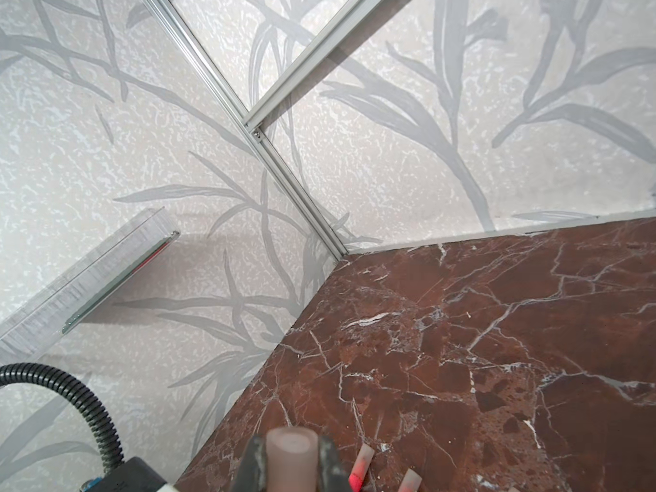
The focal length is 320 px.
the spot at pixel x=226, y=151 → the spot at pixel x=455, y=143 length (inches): 19.3
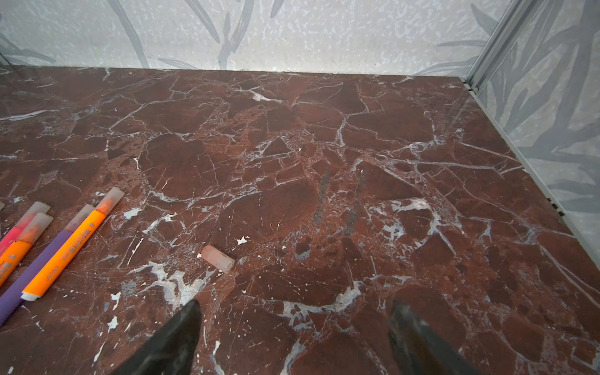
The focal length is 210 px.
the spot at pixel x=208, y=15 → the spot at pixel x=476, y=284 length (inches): 24.9
